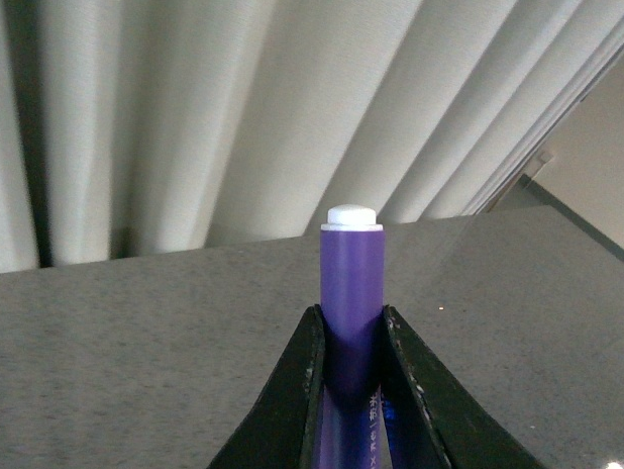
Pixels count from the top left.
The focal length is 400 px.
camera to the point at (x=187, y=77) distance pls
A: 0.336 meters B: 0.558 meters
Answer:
A: 0.336 meters
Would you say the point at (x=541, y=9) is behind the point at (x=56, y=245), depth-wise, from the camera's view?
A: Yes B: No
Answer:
A: Yes
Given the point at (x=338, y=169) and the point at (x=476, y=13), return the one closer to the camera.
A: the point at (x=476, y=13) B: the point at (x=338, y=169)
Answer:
A: the point at (x=476, y=13)
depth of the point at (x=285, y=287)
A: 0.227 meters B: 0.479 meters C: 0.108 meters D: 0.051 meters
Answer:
B: 0.479 meters
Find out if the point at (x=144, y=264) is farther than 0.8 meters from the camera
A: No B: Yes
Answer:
A: No
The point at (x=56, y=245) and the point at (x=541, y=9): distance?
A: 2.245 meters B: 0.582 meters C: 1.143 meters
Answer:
B: 0.582 meters
